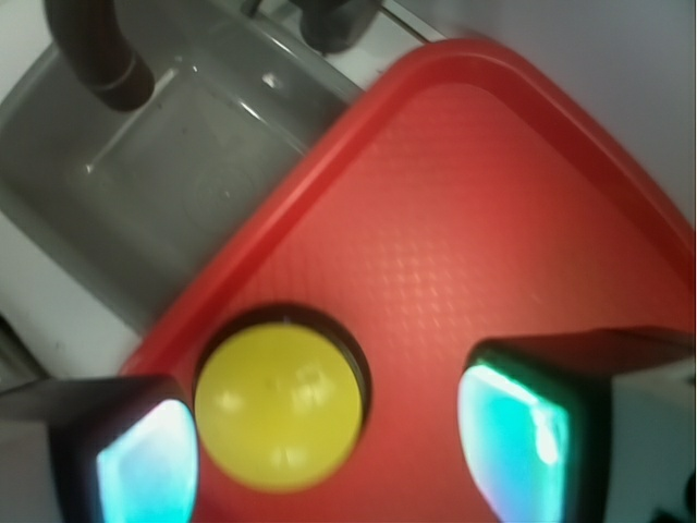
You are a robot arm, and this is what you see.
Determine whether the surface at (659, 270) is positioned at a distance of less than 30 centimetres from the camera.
Yes

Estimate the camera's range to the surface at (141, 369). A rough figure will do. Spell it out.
Seventeen centimetres

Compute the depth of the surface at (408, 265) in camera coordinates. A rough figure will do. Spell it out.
Eighteen centimetres

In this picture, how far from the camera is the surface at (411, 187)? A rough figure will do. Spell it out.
Nineteen centimetres

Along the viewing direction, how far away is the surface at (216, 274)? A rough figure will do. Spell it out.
Seventeen centimetres

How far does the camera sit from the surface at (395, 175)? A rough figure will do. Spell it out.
Nineteen centimetres

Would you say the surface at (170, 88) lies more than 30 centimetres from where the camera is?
No

